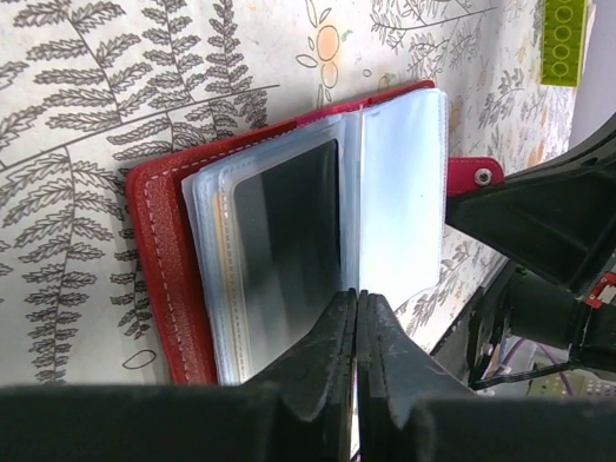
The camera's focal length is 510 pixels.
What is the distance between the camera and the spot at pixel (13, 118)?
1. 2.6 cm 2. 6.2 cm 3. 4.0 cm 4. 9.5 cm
4

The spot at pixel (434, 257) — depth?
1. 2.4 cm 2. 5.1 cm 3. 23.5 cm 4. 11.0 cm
3

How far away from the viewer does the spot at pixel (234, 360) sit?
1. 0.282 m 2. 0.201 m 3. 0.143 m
3

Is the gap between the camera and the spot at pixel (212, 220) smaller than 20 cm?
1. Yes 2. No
1

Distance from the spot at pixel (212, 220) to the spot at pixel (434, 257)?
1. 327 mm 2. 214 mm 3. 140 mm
3

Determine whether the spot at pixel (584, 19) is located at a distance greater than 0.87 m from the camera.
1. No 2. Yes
1

